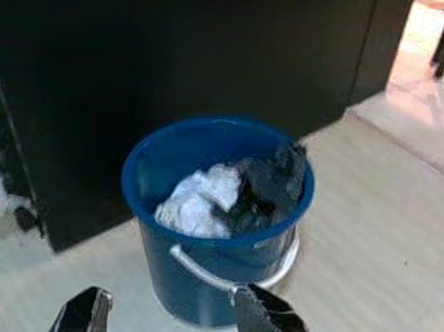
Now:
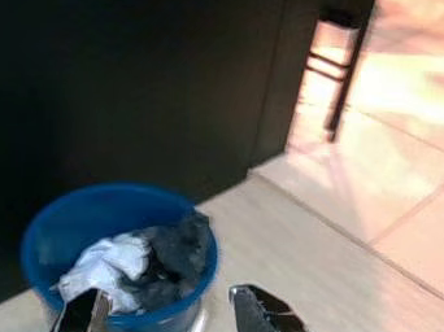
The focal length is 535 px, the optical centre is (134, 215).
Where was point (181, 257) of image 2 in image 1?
[275, 187]
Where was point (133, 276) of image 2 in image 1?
[226, 208]
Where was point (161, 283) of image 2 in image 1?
[253, 214]
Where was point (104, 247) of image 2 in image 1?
[197, 180]
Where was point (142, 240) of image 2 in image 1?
[236, 172]
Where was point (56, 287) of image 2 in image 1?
[153, 217]
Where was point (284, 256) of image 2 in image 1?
[381, 195]
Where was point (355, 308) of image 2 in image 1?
out of view
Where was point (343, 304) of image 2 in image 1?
[443, 243]
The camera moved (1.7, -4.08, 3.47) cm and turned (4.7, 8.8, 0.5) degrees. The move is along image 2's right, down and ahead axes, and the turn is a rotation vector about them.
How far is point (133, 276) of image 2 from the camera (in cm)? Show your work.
Match in image 1: (226, 208)
Lens distortion: small
Corrected for the turn = (226, 208) rotated by (-4.7, -8.8, -0.5) degrees = (143, 251)
Parallax in y = 251 - 276 = -25 px
Pixels from centre = 251 - 215 = 36 px
Depth = (focal length × move down - pixels from centre × move ahead) / parallax = (535 × (-4.08) - 36 × 3.47) / (-25) = (-2182.8 - 124.92) / (-25) = -2307.72 / (-25) = 92.3 cm
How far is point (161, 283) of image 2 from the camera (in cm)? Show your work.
Match in image 1: (253, 214)
Lens distortion: small
Corrected for the turn = (253, 214) rotated by (-4.7, -8.8, -0.5) degrees = (169, 257)
Parallax in y = 257 - 283 = -26 px
Pixels from centre = 257 - 215 = 42 px
Depth = (focal length × move down - pixels from centre × move ahead) / parallax = (535 × (-4.08) - 42 × 3.47) / (-26) = (-2182.8 - 145.74) / (-26) = -2328.54 / (-26) = 89.6 cm
